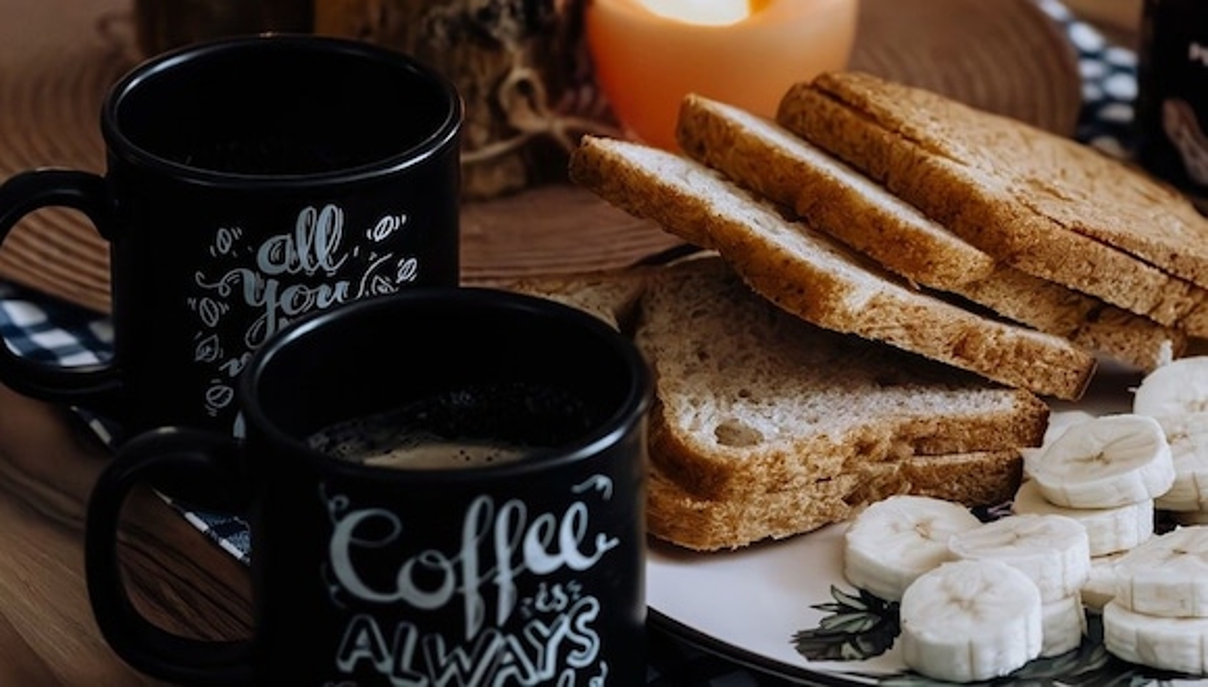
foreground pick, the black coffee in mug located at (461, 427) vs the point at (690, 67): the black coffee in mug located at (461, 427)
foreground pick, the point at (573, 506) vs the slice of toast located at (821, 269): the point at (573, 506)
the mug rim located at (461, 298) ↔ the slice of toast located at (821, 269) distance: 4.4 inches
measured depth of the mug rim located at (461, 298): 24.2 inches
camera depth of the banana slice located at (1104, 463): 26.5 inches
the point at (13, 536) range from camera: 27.6 inches
